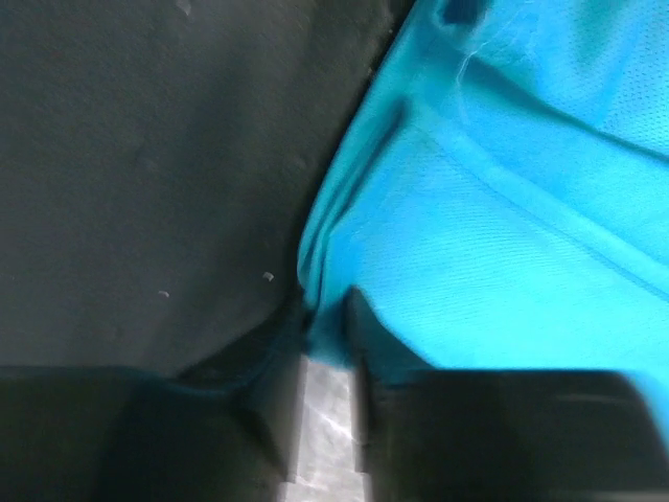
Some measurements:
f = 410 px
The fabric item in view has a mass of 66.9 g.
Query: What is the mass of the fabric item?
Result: 66.9 g
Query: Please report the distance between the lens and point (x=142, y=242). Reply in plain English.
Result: Point (x=142, y=242) sits 13.1 centimetres from the camera.
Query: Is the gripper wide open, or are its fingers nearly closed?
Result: Nearly closed
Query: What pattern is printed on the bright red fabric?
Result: The fabric is blue, not red
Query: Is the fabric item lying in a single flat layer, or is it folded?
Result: It is folded
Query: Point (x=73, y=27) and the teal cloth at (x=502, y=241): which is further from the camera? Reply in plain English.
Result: Of point (x=73, y=27) and the teal cloth at (x=502, y=241), the camera is farther from the teal cloth at (x=502, y=241).
